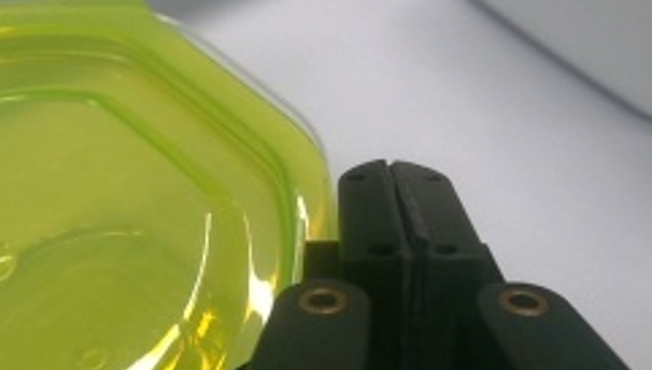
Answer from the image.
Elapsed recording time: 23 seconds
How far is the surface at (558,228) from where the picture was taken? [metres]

0.174 metres

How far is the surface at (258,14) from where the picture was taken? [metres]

0.208 metres

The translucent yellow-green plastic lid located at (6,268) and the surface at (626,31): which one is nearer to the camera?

The translucent yellow-green plastic lid located at (6,268)

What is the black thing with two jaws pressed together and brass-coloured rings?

A robot gripper

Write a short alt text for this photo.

Black gripper jaws next to a translucent yellow-green plastic item on a white surface.

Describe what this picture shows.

A closed black gripper is beside a see-through yellow-green plastic dish or lid with angled edges, on a pale surface.

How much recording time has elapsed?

23 seconds of recording time have elapsed.

